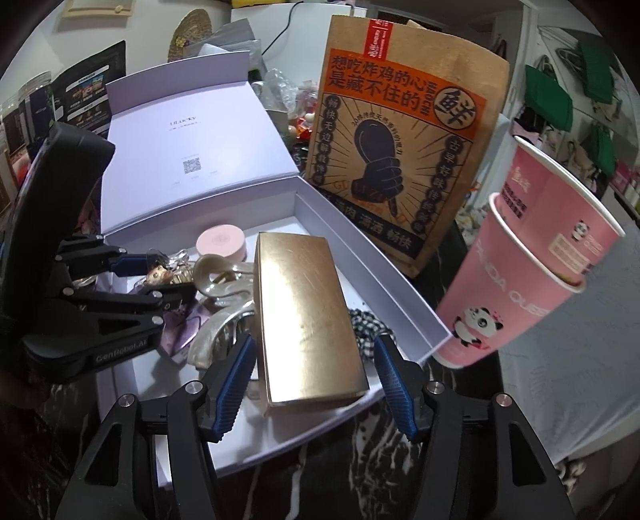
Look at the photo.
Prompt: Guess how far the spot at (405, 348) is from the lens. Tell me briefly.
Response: 183 millimetres from the camera.

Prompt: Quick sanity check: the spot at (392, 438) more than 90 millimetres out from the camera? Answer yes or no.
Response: Yes.

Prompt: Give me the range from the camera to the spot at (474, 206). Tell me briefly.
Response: Around 1639 millimetres.

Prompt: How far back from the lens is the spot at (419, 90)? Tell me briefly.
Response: Close to 137 millimetres.

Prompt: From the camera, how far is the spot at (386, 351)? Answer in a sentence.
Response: The spot at (386, 351) sits about 100 millimetres away.

